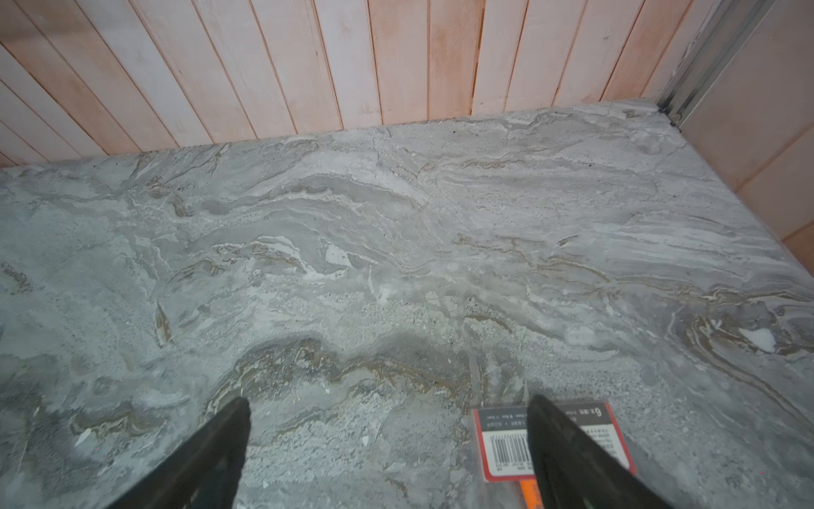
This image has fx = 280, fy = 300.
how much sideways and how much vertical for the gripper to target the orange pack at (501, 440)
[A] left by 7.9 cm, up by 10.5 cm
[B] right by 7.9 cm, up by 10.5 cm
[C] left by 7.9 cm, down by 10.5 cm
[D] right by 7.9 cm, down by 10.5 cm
[D] right by 7.9 cm, down by 10.5 cm

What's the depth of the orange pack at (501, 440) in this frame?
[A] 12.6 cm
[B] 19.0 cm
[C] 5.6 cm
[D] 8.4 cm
[B] 19.0 cm

